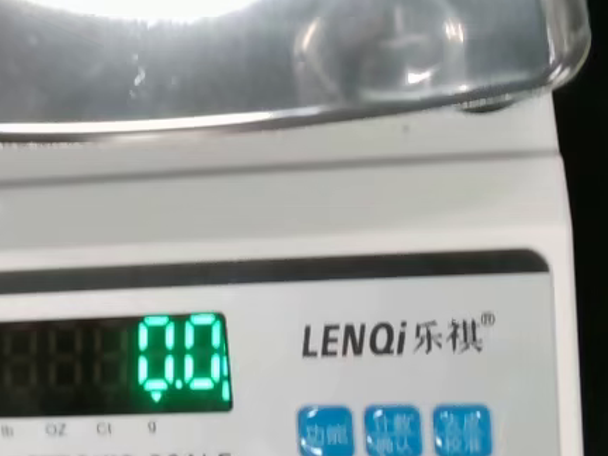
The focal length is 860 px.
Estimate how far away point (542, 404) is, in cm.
20.1
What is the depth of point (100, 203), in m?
0.22
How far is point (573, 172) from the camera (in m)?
0.26
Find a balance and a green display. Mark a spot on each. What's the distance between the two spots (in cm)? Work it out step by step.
Balance: pixel (201, 307), depth ≈ 21.1 cm
Green display: pixel (158, 363), depth ≈ 21.3 cm
Gap across the image ≈ 1.8 cm
Depth gap = 21.3 − 21.1 = 0.2 cm
Distance = √(gap across the image² + depth gap²) = √(1.8² + 0.2²) = 1.8 cm
